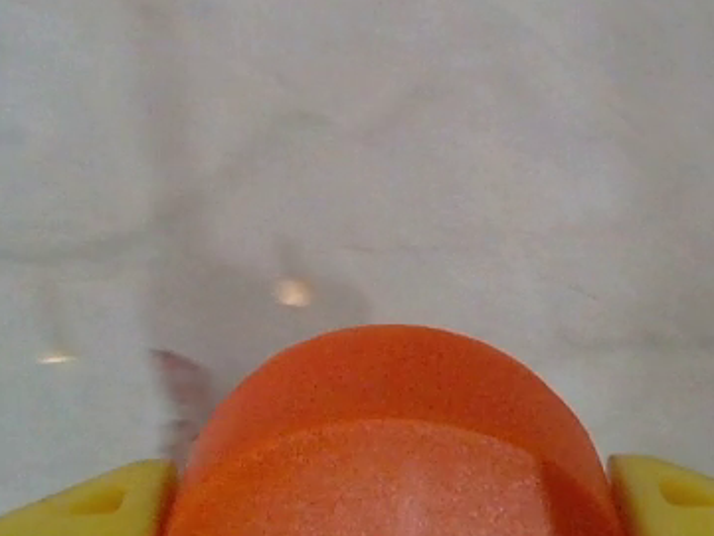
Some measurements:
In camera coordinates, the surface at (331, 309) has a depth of 32.5 centimetres.
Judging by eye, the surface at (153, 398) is 36.9 centimetres from the camera.
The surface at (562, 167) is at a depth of 28.0 centimetres.
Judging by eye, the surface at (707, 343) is 26.0 centimetres from the camera.
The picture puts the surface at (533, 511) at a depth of 7.8 centimetres.
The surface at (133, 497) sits 8.4 centimetres from the camera.
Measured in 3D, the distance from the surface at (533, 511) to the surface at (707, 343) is 20.7 centimetres.
